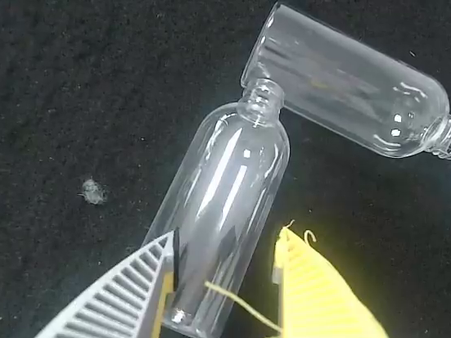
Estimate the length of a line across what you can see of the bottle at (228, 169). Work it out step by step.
Real size ≈ 10.9 cm
Opposite edges: (167, 325), (264, 80)
Size in the image = √((264 - 167)² + (325 - 80)²) = 264 px
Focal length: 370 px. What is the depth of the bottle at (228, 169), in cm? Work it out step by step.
Depth = focal length × real size / size in the image = 370 × 10.9 / 264 = 15.3 cm
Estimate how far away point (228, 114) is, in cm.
15.8
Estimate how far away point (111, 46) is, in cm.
19.0
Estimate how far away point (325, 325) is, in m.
0.089
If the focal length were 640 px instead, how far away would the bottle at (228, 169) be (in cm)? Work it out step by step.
Depth = focal length × real size / size in the image = 640 × 10.9 / 264 = 26.4 cm
